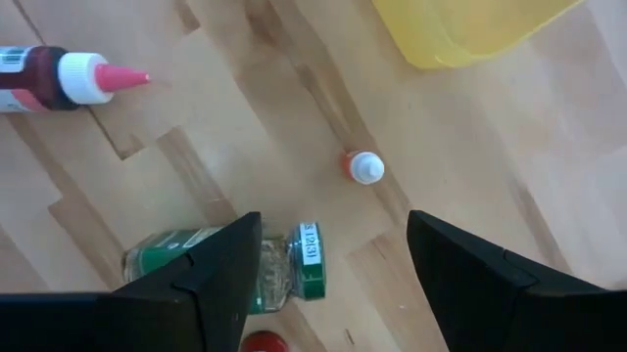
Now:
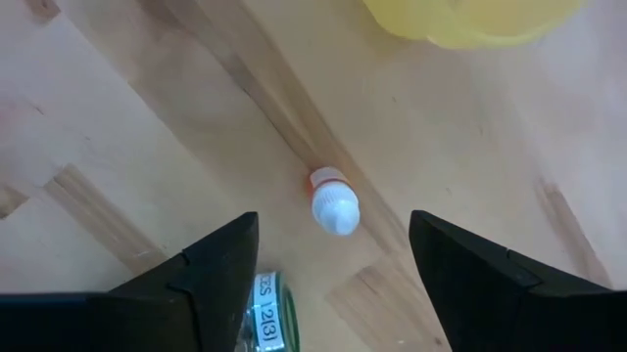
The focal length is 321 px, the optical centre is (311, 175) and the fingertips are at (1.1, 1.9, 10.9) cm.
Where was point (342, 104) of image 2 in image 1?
[374, 107]
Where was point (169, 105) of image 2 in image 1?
[256, 93]
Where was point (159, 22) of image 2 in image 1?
[259, 39]
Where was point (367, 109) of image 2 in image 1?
[392, 112]
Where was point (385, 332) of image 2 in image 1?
[389, 297]
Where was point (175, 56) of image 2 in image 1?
[267, 62]
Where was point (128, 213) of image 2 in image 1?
[211, 167]
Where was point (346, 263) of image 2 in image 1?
[364, 229]
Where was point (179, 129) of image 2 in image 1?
[259, 110]
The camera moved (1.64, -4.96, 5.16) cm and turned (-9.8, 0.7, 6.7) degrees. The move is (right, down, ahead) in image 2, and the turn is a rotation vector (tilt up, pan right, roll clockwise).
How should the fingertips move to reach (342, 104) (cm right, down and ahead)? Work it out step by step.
In image 1: (374, 107)
Lens distortion: small
With the camera's turn undone = (374, 107) rotated by (9.8, -0.7, -6.7) degrees = (361, 40)
Shift in y = 40 - 104 = -64 px
Pixels from centre = 40 - 175 = -135 px
Depth = (focal length * move down - pixels from centre * move ahead) / shift = (321 * (-4.96) - (-135) * 5.16) / (-64) = (-1592.16 - (-696.6)) / (-64) = -895.56 / (-64) = 14.0 cm
Right of the camera = (x - centre x) * depth / focal length = (342 - 311) * 14.0 / 321 = 1.4 cm
Down from the camera = (y - centre y) * depth / focal length = (104 - 175) * 14.0 / 321 = -3.1 cm
Offset = (right, down, depth) - fingertips = (1.4, -3.1, 14.0) - (1.1, 1.9, 10.9) = (0.3, -5.0, 3.1) cm
Between the fingers? no
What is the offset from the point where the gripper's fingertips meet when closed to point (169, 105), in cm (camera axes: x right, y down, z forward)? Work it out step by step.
In image 1: (256, 93)
Lens distortion: small
With the camera's turn undone = (256, 93) rotated by (9.8, -0.7, -6.7) degrees = (235, 39)
Shift in x = 235 - 169 = 66 px
Pixels from centre = 235 - 311 = -76 px
Depth = (focal length * move right - pixels from centre * move ahead) / shift = (321 * 1.64 - (-76) * 5.16) / 66 = (526.44 - (-392.16)) / 66 = 918.6 / 66 = 13.9 cm
Right of the camera = (x - centre x) * depth / focal length = (169 - 311) * 13.9 / 321 = -6.1 cm
Down from the camera = (y - centre y) * depth / focal length = (105 - 175) * 13.9 / 321 = -3.0 cm
Offset = (right, down, depth) - fingertips = (-6.1, -3.0, 13.9) - (1.1, 1.9, 10.9) = (-7.2, -4.9, 3.0) cm
Between the fingers? no
